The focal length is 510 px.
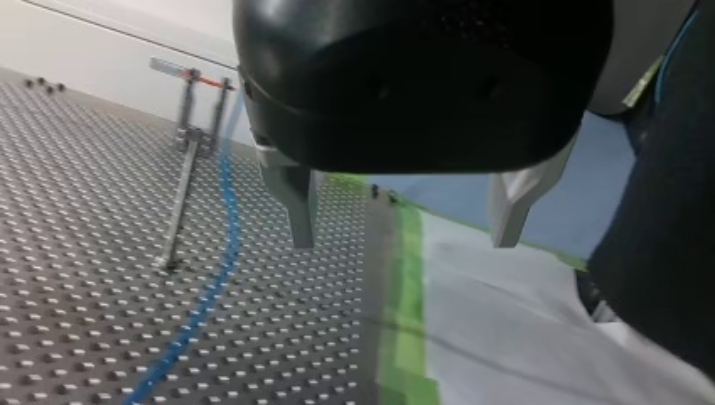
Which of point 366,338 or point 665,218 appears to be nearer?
point 366,338

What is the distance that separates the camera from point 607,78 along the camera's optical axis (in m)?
1.166

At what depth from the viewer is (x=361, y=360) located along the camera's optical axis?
412 mm

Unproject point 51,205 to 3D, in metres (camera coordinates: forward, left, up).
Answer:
(0.471, 0.285, 0.012)

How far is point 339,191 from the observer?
75.6cm

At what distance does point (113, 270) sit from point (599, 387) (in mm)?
472

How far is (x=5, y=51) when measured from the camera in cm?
118.0

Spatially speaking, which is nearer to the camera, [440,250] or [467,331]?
[467,331]

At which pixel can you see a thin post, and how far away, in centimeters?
(179, 206), 42.4 centimeters

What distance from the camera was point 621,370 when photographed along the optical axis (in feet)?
1.899

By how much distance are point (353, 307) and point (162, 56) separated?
95.4cm

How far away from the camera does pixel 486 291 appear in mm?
629

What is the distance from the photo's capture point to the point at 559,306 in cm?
69.6

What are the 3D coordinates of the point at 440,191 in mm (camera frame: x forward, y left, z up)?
(980, -149, 52)

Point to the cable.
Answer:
(233, 237)

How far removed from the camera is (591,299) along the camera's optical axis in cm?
76.6

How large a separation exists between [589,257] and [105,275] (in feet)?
2.441

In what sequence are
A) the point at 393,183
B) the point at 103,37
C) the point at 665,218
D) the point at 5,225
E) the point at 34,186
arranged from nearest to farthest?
the point at 5,225 → the point at 34,186 → the point at 665,218 → the point at 393,183 → the point at 103,37

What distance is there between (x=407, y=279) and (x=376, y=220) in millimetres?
152
